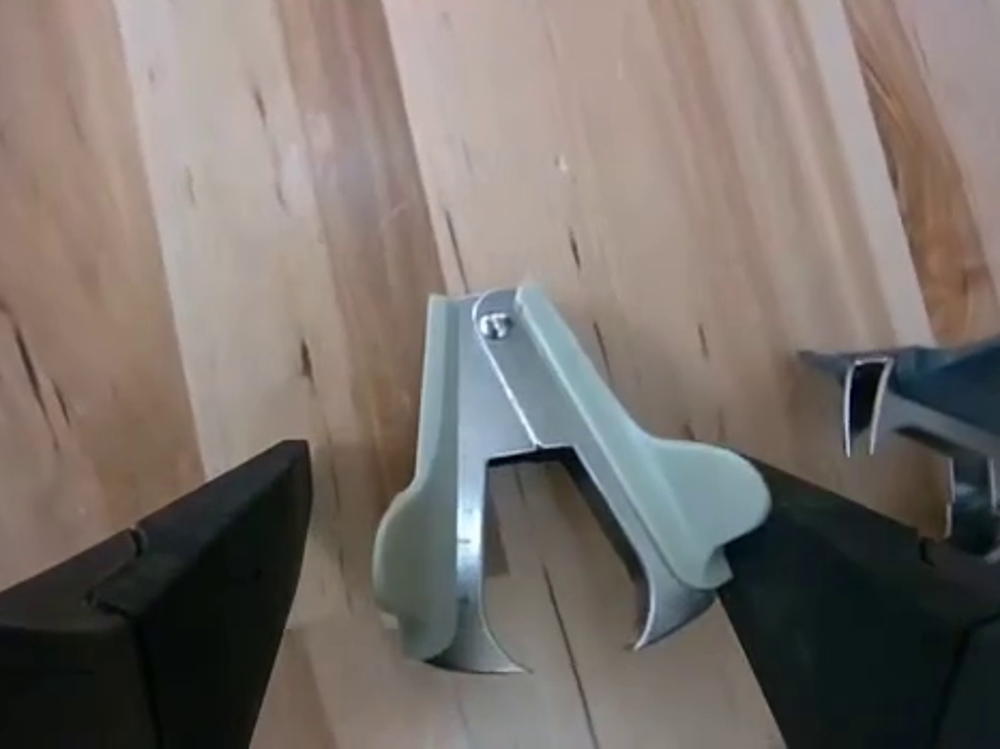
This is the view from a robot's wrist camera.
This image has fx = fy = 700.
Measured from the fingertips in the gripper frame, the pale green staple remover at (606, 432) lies 1.2 cm to the right, 1.4 cm up and 0.9 cm back.
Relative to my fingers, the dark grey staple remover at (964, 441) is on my right.
